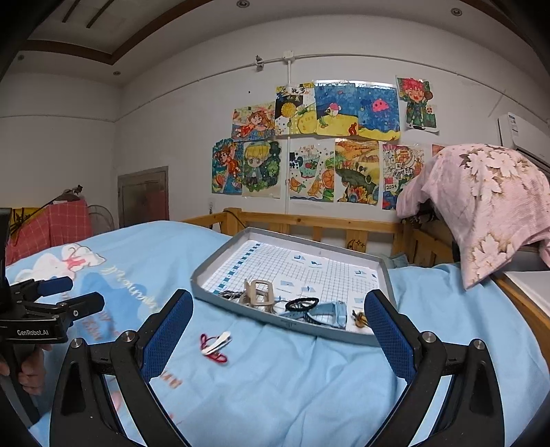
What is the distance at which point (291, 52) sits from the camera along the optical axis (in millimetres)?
992

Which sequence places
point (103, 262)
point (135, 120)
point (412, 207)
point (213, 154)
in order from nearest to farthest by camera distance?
point (103, 262) → point (412, 207) → point (213, 154) → point (135, 120)

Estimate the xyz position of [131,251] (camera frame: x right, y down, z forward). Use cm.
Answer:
(-32.7, 4.3, 39.7)

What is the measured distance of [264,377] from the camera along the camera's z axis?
8.16 inches

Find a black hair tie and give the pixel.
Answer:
(303, 304)

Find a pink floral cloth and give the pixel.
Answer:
(487,199)

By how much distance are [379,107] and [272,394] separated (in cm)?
129.8

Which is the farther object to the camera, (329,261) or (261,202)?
(261,202)

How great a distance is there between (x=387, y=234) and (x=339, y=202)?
320 mm

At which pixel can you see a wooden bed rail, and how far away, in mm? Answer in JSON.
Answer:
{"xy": [309, 224], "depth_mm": 1156}

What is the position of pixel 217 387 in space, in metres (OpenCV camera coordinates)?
(-0.066, 0.173, 0.184)

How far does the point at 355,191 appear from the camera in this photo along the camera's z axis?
3.560 feet

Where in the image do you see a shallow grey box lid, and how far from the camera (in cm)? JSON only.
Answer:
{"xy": [285, 321], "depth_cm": 28.4}

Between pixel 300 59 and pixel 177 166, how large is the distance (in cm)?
118.5

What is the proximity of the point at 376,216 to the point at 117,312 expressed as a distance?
116.8cm

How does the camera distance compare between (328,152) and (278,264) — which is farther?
(328,152)

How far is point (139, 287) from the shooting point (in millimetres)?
317

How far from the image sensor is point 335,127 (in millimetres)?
1048

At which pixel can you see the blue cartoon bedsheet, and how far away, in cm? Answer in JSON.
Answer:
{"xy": [309, 378], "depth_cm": 20.5}

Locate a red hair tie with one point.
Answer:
(218,359)

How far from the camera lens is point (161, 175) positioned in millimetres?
1537

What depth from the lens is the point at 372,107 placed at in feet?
3.124

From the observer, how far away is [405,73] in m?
0.818
